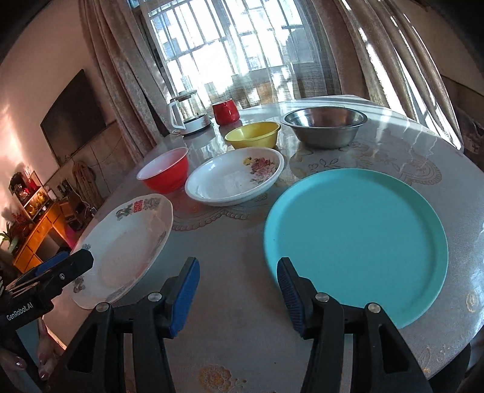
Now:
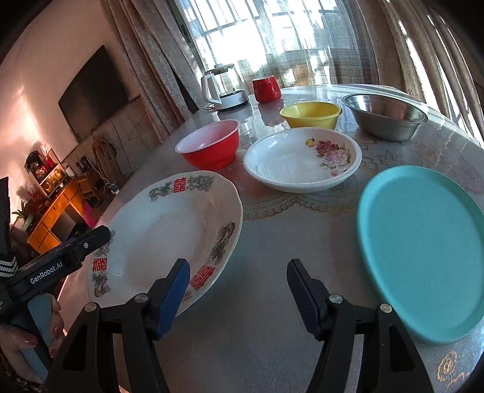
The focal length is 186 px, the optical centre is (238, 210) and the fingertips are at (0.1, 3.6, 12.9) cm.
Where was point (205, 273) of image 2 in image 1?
[138, 274]
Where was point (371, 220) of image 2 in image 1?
[281, 223]
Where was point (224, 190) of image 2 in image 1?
[165, 209]
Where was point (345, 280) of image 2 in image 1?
[252, 276]
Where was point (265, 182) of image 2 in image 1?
[198, 200]
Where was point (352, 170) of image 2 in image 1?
[270, 182]
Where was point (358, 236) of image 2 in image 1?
[263, 238]
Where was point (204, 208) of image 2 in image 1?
[153, 223]
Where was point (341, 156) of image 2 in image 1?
[270, 170]
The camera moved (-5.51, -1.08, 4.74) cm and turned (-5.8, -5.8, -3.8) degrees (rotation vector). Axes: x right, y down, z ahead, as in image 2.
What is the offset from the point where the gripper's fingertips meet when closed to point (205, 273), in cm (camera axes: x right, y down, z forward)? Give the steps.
In image 1: (138, 274)
Lens distortion: too large to triangulate
Depth ≈ 12.4 cm
Right of the camera ≈ -2.3 cm
Down from the camera ≈ 4.4 cm
Offset = (right, down, depth) - fingertips = (-2.3, 4.4, 12.4) - (0.1, 3.6, 12.9) = (-2.4, 0.8, -0.5) cm
Would the fingertips close on that exact spot? maybe
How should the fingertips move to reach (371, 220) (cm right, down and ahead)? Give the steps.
In image 1: (281, 223)
Lens distortion: too large to triangulate
Depth ≈ 13.4 cm
Right of the camera ≈ 11.8 cm
Down from the camera ≈ 0.9 cm
Offset = (right, down, depth) - fingertips = (11.8, 0.9, 13.4) - (0.1, 3.6, 12.9) = (11.7, -2.7, 0.5) cm
Would the fingertips close on that exact spot? no
